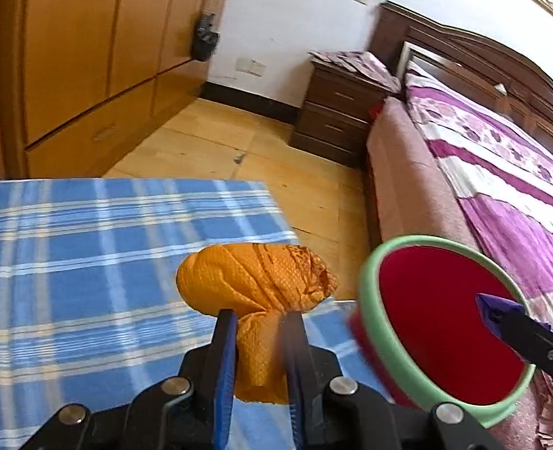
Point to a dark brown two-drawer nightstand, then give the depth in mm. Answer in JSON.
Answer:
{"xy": [336, 107], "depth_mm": 1769}

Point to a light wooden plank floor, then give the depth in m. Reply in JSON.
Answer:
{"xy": [212, 140], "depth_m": 1.742}

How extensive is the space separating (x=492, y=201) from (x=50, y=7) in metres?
1.256

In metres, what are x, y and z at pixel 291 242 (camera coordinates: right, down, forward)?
(0.017, 0.019, 0.389)

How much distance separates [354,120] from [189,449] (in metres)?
1.892

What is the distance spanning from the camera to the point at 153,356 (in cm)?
23.5

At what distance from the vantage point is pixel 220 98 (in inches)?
84.99

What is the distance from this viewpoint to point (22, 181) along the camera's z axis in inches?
12.86

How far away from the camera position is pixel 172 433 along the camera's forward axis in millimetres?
63

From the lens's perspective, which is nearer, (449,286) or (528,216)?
(449,286)

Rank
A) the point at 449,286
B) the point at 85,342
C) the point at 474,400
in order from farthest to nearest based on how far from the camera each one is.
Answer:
1. the point at 449,286
2. the point at 474,400
3. the point at 85,342

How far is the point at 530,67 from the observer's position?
5.375 feet

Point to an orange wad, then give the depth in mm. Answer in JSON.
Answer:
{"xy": [254, 279], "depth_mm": 123}

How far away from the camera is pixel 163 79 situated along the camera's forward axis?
56.38 inches

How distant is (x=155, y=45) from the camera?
120.3cm

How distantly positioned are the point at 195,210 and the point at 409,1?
2029 mm

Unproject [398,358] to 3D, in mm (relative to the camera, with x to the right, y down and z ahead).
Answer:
(105, 113, 268)

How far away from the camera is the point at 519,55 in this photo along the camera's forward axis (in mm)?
1616

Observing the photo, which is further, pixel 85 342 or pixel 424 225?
pixel 424 225

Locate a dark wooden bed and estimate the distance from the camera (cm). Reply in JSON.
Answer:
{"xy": [521, 152], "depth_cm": 159.0}

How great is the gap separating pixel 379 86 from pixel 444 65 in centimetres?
52.3
